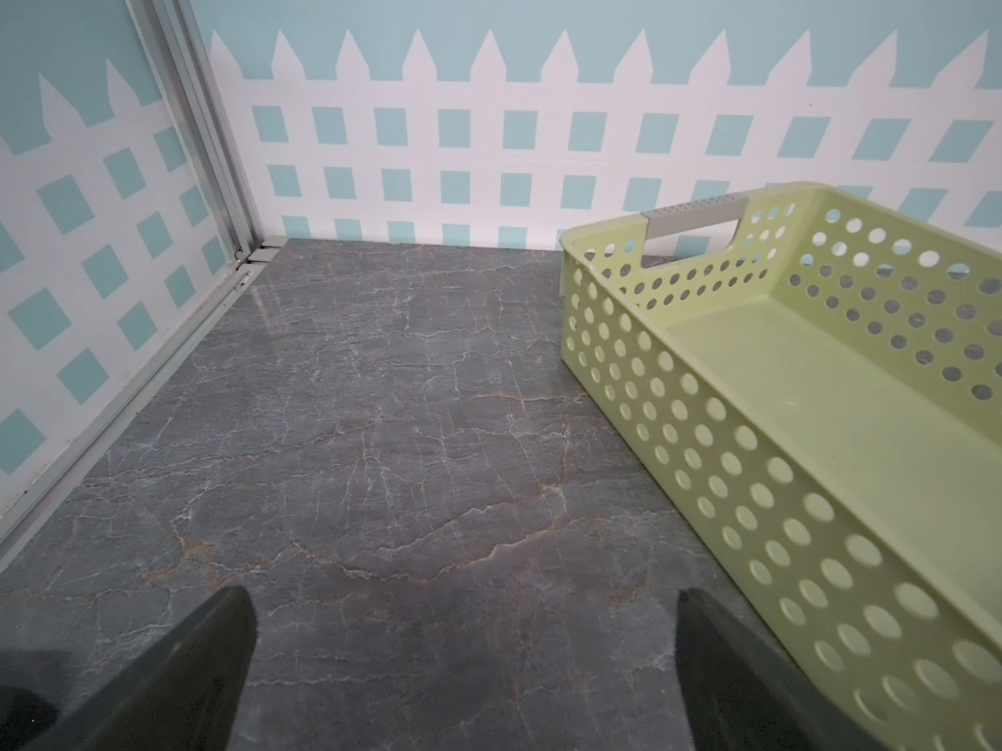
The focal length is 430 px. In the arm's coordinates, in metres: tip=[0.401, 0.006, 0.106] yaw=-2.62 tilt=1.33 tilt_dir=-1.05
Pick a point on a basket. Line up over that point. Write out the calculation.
Basket: at (824, 373)
Where the gripper would land: (459, 733)
Error right in the image: about 0.241 m
Error up in the image: about 0.171 m
Image right, in the arm's axes = (cos(yaw), sin(yaw)) = (cos(-2.62), sin(-2.62)) = (-0.867, -0.498)
Image up, in the arm's axes = (-sin(yaw), cos(yaw)) = (0.498, -0.867)
Move = error right * image right + error up * image up = 0.241 * (-0.867, -0.498) + 0.171 * (0.498, -0.867) = (-0.124, -0.268) m
Target = tip + move = (0.401, 0.006) + (-0.124, -0.268) = (0.277, -0.262) m
Distance to move = sqrt((-0.124)^2 + (-0.268)^2) = 0.295 m
Lined up to begin with (within 0.02 m)? 0.295 >= 0.02, so no
